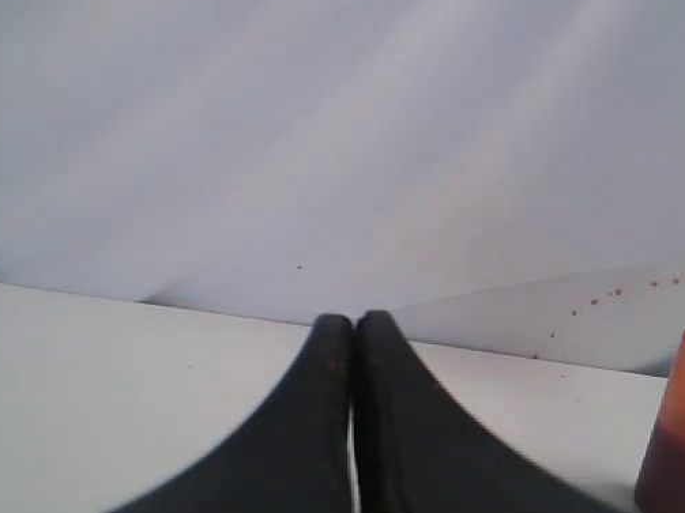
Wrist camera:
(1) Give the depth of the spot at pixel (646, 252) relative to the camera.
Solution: 0.735 metres.
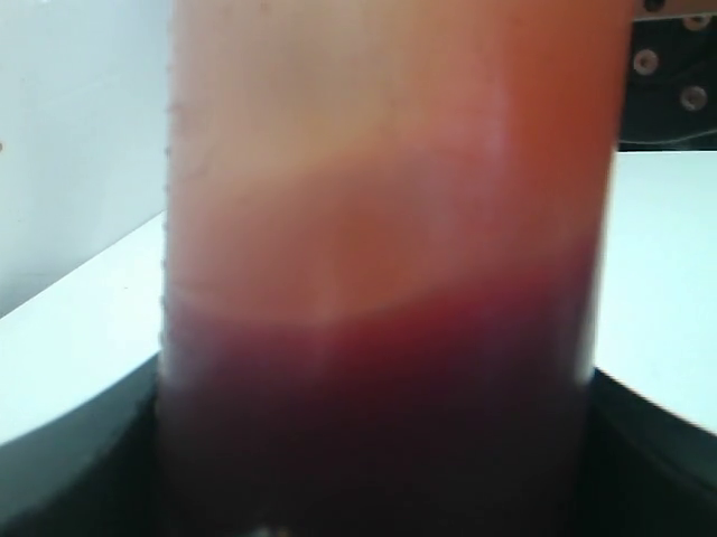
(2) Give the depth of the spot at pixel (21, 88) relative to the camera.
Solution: 0.525 metres.
